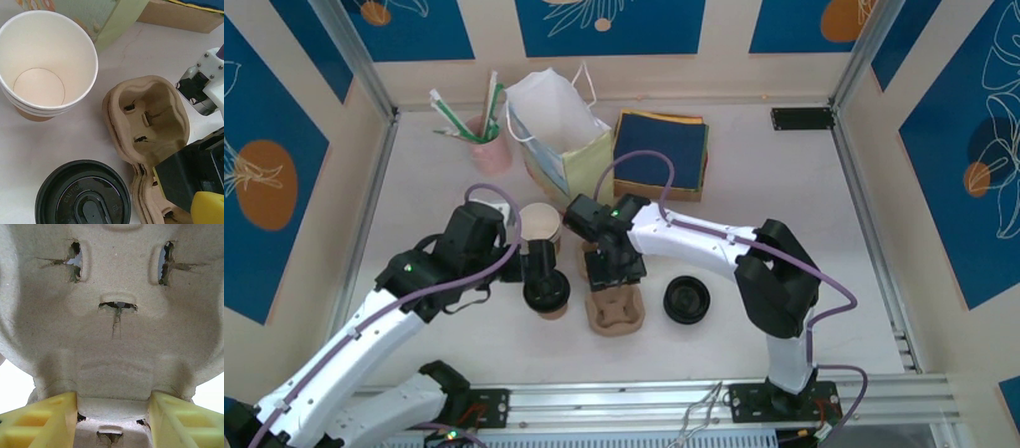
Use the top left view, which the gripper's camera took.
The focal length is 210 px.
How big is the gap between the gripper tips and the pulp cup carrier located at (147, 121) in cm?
about 23 cm
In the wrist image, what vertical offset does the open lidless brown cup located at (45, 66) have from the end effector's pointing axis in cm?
up: 3 cm
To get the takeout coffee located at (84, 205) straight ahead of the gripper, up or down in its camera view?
down
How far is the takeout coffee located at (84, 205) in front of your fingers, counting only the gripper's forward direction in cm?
about 6 cm
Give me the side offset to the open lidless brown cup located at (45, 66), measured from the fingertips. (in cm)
left: 5 cm
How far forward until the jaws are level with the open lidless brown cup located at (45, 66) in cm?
about 19 cm
